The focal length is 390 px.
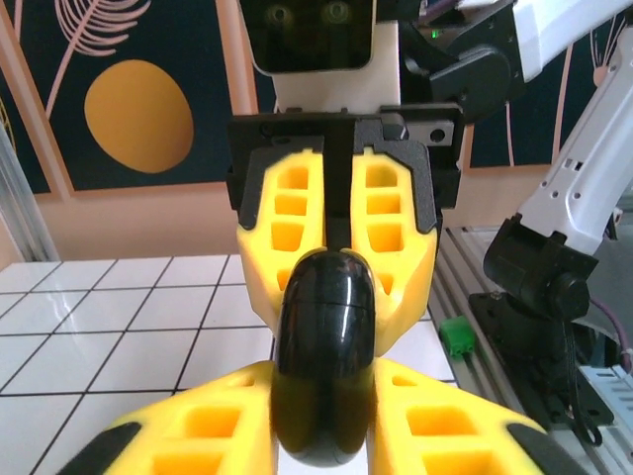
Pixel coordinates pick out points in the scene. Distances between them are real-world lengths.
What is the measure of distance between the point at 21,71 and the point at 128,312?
1.397ft

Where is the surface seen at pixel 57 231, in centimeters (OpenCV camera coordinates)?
(-48.9, -1.6, 73.8)

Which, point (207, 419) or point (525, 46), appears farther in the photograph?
point (525, 46)

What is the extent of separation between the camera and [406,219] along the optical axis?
11.9 centimetres

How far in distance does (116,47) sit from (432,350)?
631 millimetres

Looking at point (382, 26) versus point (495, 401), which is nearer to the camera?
point (382, 26)

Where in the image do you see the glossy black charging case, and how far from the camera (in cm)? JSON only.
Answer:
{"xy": [326, 366], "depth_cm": 7.0}

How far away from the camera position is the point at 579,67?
0.600 metres

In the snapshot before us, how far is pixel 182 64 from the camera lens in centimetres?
60.9

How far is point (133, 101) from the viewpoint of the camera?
63.4cm

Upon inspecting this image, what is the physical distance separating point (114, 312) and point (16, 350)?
11.8cm

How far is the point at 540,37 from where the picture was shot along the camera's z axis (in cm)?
24.0

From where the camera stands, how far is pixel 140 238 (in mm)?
740

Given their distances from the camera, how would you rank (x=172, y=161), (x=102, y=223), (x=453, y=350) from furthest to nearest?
(x=102, y=223)
(x=172, y=161)
(x=453, y=350)

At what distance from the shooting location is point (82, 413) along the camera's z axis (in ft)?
1.310

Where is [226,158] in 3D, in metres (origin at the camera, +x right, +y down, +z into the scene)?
(-0.152, -0.139, 0.673)

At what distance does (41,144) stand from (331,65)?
714mm

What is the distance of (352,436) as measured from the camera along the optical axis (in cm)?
7.3
